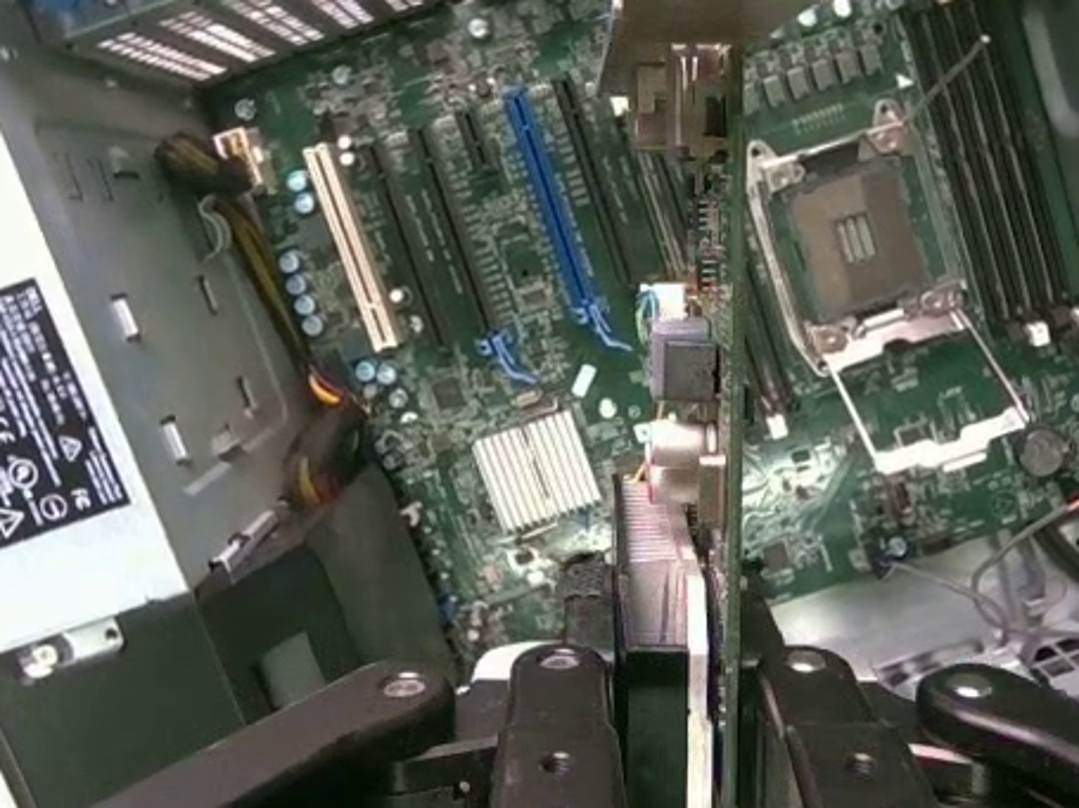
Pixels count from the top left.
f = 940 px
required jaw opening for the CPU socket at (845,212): 7.7 cm
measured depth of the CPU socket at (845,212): 38.8 cm
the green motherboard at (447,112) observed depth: 38.1 cm
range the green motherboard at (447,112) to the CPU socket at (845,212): 16.9 cm
